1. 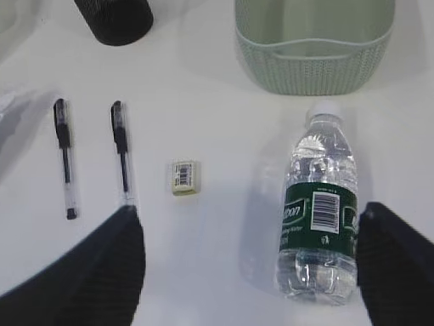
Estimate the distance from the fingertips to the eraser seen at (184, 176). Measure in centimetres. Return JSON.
{"value_cm": 28.8}
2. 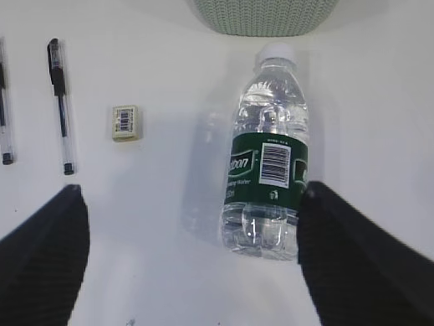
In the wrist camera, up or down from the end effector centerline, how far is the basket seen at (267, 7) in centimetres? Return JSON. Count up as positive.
{"up_cm": 0.6}
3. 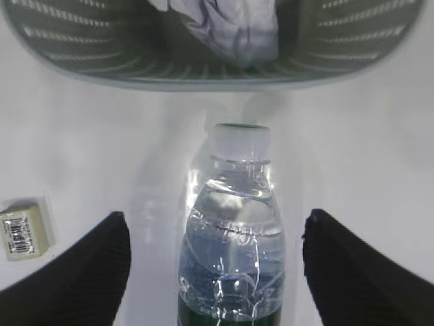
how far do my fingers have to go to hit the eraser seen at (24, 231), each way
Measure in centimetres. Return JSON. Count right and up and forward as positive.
{"right_cm": -11.7, "up_cm": -5.8, "forward_cm": 7.1}
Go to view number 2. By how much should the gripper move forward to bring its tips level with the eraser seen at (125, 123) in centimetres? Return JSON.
{"value_cm": 23.6}
